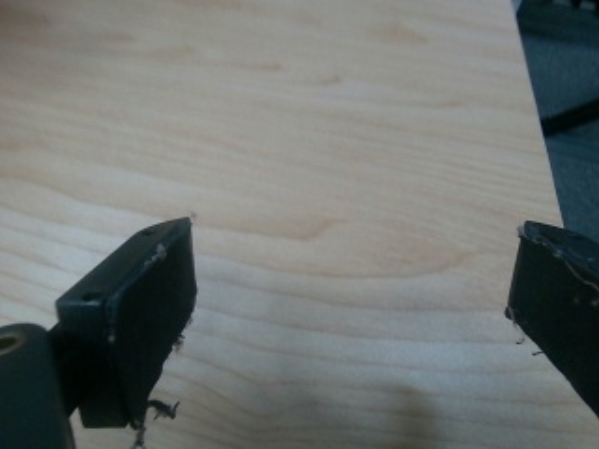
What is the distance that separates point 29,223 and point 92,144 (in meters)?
0.043

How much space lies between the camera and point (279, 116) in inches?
7.67

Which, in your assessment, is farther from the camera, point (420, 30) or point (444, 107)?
point (420, 30)

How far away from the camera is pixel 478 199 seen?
0.171m

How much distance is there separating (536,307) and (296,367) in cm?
6.8

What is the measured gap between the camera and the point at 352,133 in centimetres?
19.1

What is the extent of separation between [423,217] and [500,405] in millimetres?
72

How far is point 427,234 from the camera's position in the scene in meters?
0.157

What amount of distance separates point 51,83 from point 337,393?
7.55 inches

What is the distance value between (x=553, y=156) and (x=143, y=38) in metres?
1.300

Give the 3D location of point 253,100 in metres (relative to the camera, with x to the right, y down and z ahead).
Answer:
(-0.022, -0.061, 0.201)

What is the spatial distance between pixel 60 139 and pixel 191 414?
0.424ft

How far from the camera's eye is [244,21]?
249 mm

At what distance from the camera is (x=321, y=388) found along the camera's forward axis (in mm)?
119

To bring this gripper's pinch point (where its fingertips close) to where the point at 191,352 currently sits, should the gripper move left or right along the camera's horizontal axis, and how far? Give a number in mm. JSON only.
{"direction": "left", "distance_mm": 44}

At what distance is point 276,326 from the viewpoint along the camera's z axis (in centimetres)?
13.0

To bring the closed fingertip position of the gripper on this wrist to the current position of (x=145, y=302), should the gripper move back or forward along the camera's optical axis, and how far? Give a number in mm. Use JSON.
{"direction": "back", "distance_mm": 38}

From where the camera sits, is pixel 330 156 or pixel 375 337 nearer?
pixel 375 337

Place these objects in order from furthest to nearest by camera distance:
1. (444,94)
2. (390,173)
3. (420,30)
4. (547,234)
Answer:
(420,30) → (444,94) → (390,173) → (547,234)

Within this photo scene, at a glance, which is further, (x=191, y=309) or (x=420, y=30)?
(x=420, y=30)

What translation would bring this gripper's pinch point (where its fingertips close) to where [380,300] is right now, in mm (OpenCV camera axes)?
(15, 19, 26)

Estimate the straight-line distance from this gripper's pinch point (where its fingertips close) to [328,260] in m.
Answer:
0.035

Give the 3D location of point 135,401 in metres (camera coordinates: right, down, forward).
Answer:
(-0.028, 0.030, 0.070)

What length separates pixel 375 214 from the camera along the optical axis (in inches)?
6.34

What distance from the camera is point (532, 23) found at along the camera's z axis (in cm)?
177.2

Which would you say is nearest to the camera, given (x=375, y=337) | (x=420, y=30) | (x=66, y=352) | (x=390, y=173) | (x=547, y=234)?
(x=66, y=352)

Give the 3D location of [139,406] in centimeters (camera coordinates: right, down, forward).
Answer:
(-2.8, 3.2, 7.2)
